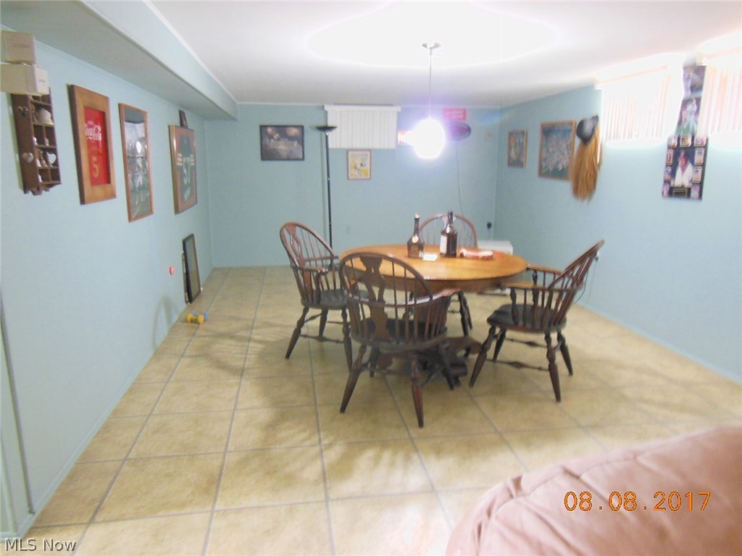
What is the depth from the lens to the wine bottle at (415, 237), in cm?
371.6
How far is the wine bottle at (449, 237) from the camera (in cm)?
370.5
